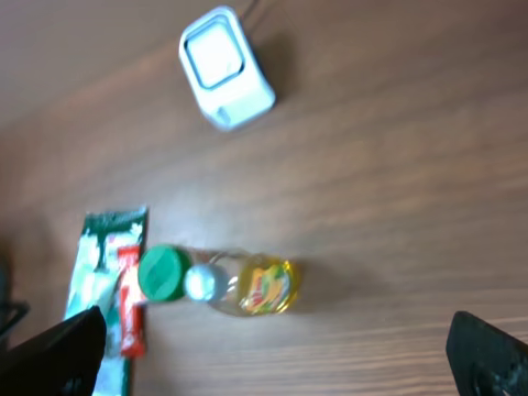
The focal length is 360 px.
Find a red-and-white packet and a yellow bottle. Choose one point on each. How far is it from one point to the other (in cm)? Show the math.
Red-and-white packet: at (133, 326), depth: about 48.8 cm
Yellow bottle: at (246, 284), depth: about 31.8 cm
Gap in the image plane: about 19.7 cm
Depth gap = 48.8 - 31.8 = 17.0 cm
Straight-line distance = sqrt(gap in the image plane^2 + depth gap^2) = sqrt(19.7^2 + 17.0^2) = 26.0 cm
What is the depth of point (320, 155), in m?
0.448
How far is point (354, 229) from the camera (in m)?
0.407
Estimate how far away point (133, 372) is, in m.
0.489
